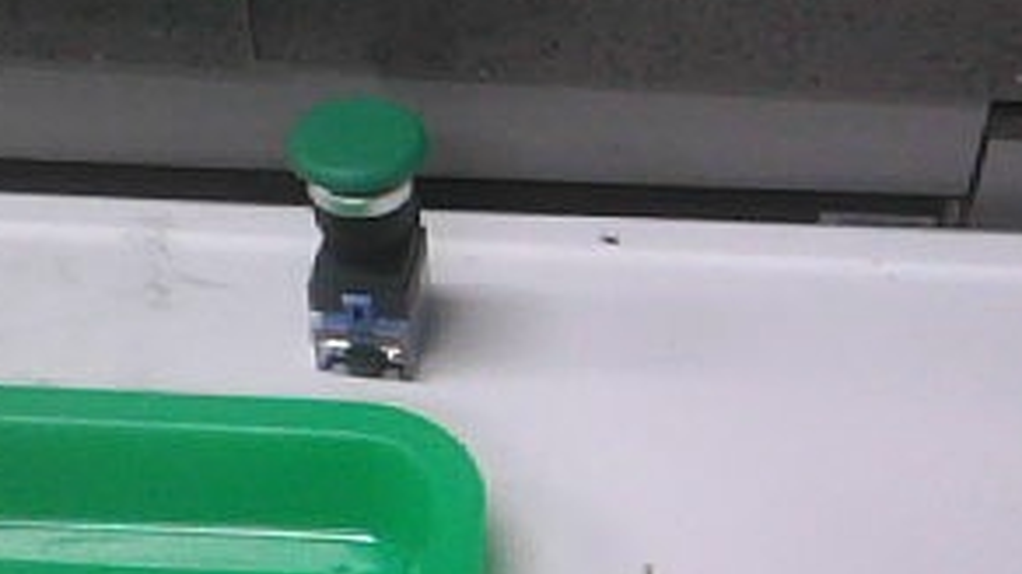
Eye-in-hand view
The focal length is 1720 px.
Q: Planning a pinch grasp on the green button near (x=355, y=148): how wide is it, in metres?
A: 0.037 metres
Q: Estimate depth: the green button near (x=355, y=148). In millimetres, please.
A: 466 millimetres
